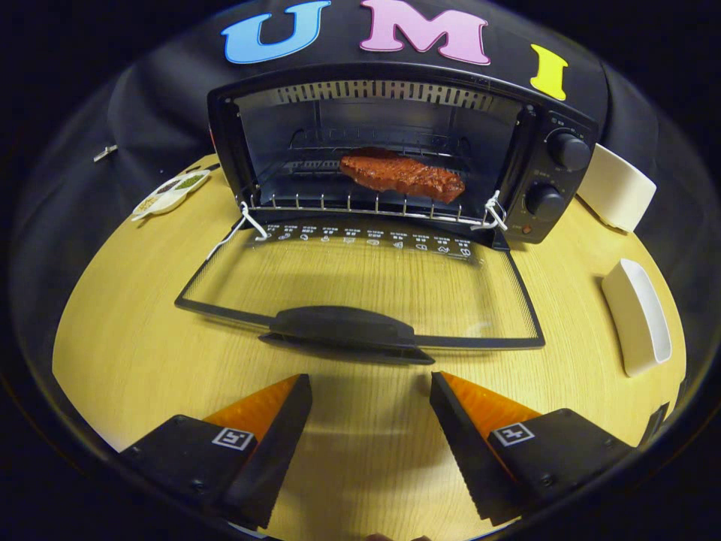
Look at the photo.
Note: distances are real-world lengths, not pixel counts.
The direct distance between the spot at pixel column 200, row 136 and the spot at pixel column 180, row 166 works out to 148 millimeters.
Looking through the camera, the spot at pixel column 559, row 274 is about 206 millimeters away.
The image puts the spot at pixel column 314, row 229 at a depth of 256 millimeters.
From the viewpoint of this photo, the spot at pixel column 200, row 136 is 520 millimeters away.
